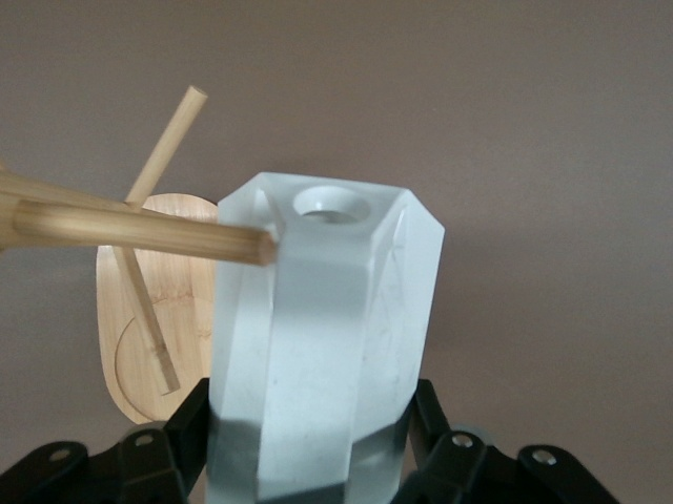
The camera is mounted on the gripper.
Operator: Which sits in front relative to the camera, the spot at pixel (480, 322) or the spot at pixel (55, 81)?
Robot: spot at pixel (55, 81)
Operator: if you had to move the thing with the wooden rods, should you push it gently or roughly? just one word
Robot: gently
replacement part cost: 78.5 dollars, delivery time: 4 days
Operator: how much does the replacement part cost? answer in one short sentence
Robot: the replacement part costs 78.5 dollars.
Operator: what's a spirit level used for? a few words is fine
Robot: checking if a surface is level
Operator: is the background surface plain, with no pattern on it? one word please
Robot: yes
Operator: For this image, determine the depth of the peg located at (138, 232). Measure in inches. Round it. Just the number.
Robot: 4
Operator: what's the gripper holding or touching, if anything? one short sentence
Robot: it has a white faceted object with a round hole in its end between its black fingers.
Operator: please estimate depth for the spot at pixel (523, 419)
Measure in inches. Round it. Just the number.
Robot: 17
